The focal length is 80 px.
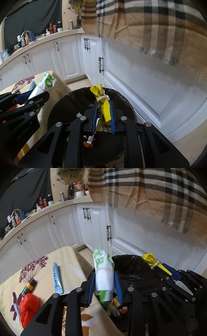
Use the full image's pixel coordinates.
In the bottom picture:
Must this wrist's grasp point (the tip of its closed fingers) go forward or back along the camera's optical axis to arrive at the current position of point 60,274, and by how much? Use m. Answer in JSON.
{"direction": "forward", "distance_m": 0.046}

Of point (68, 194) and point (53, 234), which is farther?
point (68, 194)

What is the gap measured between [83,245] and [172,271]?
1223mm

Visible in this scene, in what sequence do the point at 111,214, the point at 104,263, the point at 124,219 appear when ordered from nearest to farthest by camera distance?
the point at 104,263, the point at 124,219, the point at 111,214

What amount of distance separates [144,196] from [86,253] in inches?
41.94

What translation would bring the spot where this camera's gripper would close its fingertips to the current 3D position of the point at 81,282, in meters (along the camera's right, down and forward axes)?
(-0.050, 0.025, 0.030)

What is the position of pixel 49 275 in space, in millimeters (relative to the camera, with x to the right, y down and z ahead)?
(-151, 57, 176)

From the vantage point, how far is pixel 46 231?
73.3 centimetres

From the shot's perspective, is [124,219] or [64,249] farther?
[124,219]

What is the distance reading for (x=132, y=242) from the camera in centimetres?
42.7

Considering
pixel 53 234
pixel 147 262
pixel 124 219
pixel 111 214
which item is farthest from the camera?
pixel 53 234

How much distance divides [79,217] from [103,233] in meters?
0.482

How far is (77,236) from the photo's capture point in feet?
3.533

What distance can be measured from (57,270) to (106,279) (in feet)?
0.465

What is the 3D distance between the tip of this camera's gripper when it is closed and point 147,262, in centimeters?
10.1

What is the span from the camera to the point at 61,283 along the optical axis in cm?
15.8

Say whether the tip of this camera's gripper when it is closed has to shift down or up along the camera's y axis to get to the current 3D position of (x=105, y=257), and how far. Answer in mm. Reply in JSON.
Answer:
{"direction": "up", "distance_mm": 31}

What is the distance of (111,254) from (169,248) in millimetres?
479

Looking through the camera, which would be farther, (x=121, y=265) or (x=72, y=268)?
(x=121, y=265)

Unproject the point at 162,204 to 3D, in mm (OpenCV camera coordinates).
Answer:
(181, -156, 160)

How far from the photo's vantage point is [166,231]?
0.235 m

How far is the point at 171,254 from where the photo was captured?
25.6 centimetres

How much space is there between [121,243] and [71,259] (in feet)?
1.224

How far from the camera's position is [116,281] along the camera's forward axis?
9.5 centimetres

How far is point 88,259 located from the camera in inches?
42.26

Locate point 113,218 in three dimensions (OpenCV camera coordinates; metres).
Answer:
(0.053, -0.225, 0.453)

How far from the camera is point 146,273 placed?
291 millimetres
